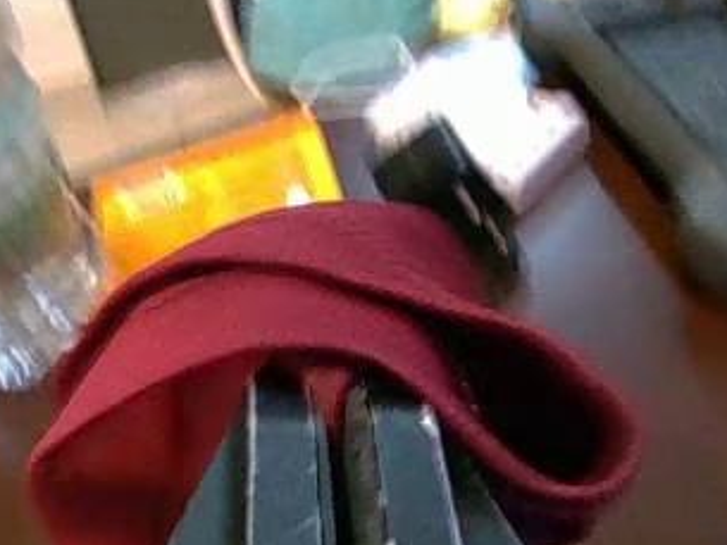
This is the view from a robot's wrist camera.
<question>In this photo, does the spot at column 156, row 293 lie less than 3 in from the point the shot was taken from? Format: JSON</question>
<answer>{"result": false}</answer>
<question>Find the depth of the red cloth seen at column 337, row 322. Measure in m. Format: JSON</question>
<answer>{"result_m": 0.098}</answer>
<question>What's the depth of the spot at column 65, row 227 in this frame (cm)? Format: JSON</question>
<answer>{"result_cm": 36.9}</answer>
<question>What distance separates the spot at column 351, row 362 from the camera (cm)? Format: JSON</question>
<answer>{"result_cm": 9.3}</answer>
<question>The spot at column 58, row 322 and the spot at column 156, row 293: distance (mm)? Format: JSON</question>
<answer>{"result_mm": 287}</answer>
